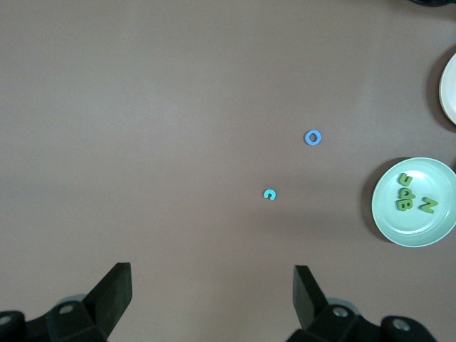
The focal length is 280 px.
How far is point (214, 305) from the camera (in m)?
0.64
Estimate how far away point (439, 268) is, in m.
0.63
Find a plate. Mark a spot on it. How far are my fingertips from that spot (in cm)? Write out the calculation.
Where the fingertips would meet: pixel (212, 278), depth: about 16.4 cm
Plate: pixel (414, 197), depth: about 60.1 cm
Forward = object depth - fingertip depth = 60.1 - 16.4 = 43.7 cm
Right of the fingertips: about 41.4 cm
Down from the fingertips: about -1.0 cm
Total distance = sqrt(forward^2 + right^2 + down^2) = sqrt(43.7^2 + 41.4^2 + (-1.0)^2) = 60.2 cm
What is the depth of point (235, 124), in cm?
59.7
